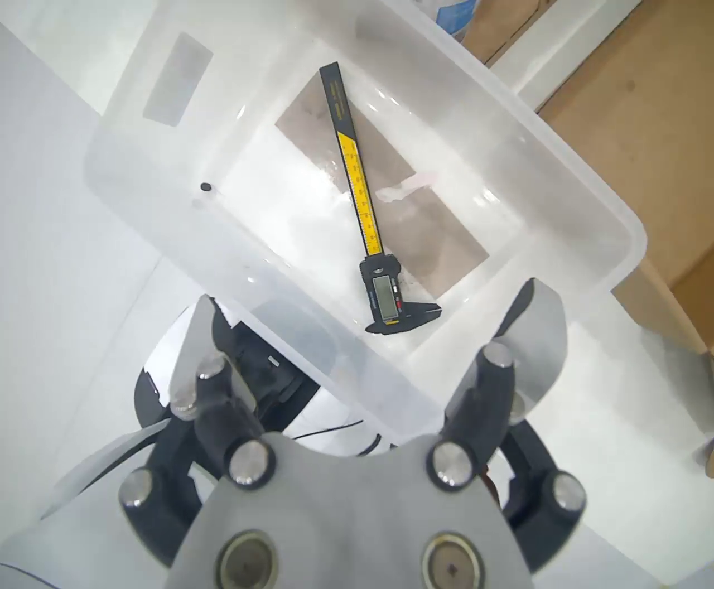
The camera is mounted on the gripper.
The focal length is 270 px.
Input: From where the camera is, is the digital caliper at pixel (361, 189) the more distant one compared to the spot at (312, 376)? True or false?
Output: true
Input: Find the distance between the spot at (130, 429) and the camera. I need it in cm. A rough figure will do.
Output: 128 cm
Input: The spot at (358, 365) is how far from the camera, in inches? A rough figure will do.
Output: 9 in
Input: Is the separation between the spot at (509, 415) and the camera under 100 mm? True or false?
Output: true
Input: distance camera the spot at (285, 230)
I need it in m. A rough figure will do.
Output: 0.25 m
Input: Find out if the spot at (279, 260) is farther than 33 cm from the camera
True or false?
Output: false
